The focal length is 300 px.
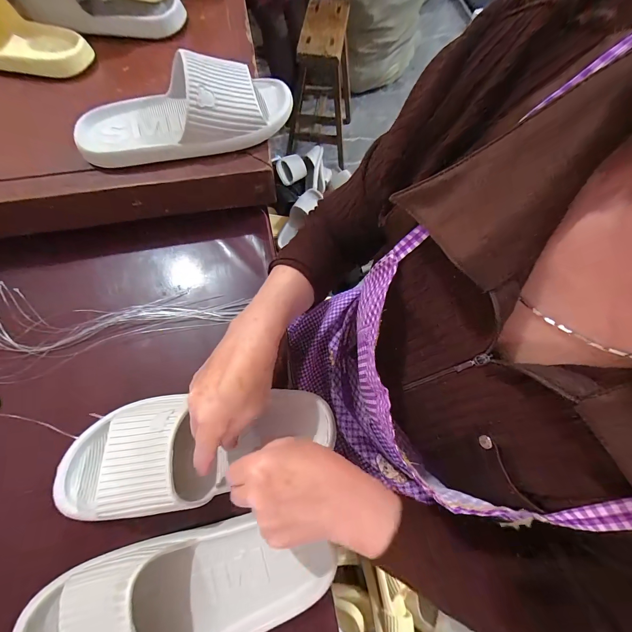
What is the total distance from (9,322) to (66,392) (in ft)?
0.43

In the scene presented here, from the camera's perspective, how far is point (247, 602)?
288 millimetres

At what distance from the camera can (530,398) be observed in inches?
7.13

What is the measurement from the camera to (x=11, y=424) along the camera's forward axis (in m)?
0.35

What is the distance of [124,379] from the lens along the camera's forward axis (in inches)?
14.56

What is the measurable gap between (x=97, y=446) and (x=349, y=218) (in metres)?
0.38

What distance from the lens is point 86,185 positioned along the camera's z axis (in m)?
0.38

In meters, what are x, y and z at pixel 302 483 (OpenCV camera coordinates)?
(-0.011, 0.134, 0.240)

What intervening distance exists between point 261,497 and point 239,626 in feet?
0.51

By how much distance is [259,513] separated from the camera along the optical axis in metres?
0.23

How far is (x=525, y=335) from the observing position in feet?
0.58

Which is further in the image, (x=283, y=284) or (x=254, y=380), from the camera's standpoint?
(x=283, y=284)

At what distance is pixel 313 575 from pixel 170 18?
0.76m

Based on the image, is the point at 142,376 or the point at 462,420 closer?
the point at 462,420

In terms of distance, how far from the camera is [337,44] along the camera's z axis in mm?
1177

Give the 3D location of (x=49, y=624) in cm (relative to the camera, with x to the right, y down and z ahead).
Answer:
(-24.1, 27.9, 27.2)

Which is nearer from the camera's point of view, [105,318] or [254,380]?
[254,380]

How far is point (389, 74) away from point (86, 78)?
5.891ft

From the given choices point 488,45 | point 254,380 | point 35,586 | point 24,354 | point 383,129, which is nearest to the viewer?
point 488,45

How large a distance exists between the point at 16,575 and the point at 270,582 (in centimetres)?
28.0

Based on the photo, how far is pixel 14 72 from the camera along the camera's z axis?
44.6 cm

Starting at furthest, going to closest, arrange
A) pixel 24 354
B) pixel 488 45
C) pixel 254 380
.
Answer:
1. pixel 24 354
2. pixel 254 380
3. pixel 488 45

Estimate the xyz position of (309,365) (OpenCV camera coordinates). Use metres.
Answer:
(-0.012, 0.091, 0.558)
